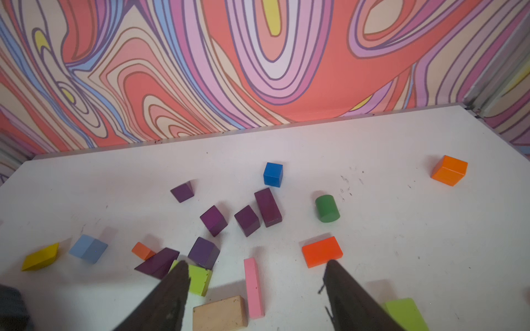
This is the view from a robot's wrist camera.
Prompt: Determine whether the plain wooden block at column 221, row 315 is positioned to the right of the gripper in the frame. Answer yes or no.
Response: No

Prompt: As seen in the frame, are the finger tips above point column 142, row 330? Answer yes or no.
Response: Yes

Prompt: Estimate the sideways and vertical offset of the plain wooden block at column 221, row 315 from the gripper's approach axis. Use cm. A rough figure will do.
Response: Left: 4 cm, down: 16 cm

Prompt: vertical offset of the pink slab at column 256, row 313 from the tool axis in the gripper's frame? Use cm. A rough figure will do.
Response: Down: 16 cm

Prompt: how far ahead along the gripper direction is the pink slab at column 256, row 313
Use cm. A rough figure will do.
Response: 6 cm

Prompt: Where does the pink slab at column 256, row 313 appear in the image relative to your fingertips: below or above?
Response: Below

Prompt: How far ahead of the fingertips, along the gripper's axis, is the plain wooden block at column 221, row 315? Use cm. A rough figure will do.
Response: 6 cm

